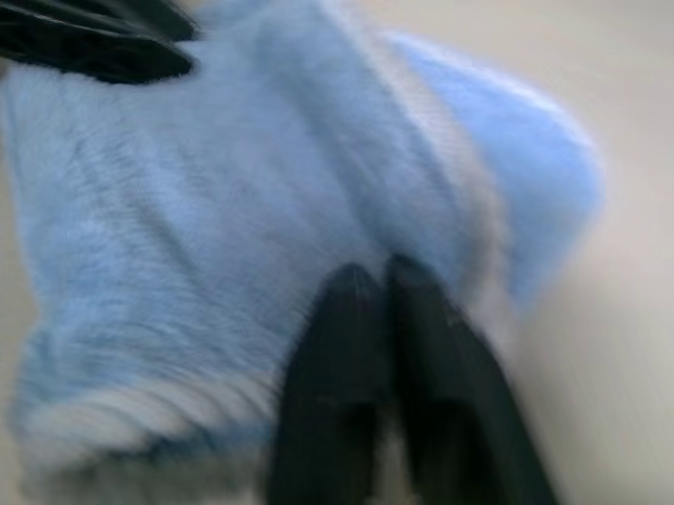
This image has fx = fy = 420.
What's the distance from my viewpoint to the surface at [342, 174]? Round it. 4 inches
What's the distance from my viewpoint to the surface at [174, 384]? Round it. 3 inches
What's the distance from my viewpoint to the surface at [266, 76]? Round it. 5 inches
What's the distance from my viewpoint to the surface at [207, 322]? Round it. 3 inches
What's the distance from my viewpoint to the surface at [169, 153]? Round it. 4 inches
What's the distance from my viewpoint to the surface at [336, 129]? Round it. 4 inches
